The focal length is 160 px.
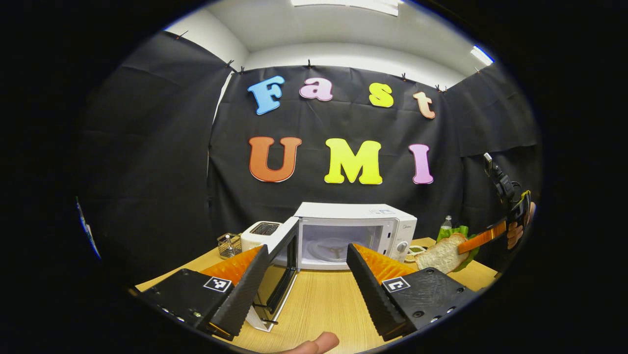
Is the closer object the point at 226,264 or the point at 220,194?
the point at 226,264

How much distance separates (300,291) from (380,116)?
1.05 meters

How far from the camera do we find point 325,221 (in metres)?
0.42

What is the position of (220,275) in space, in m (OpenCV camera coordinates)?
(-0.062, 0.074, 0.073)

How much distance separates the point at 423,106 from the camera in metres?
0.82

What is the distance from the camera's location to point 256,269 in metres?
0.10

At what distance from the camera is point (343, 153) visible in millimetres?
848

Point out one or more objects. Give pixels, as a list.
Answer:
- open oven (353, 234)
- small wire basket (228, 244)

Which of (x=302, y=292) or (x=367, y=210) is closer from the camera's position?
(x=302, y=292)

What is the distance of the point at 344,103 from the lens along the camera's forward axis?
0.85 metres

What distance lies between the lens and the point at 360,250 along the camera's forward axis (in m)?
0.12

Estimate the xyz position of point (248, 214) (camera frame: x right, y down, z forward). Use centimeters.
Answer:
(-35.1, 22.2, 79.6)

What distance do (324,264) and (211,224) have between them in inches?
28.66

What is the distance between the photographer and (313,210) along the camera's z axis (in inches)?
20.31

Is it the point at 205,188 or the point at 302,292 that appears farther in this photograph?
the point at 205,188

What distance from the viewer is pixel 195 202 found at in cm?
67.0

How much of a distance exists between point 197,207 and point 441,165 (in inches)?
60.10

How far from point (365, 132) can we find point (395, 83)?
1.911 ft
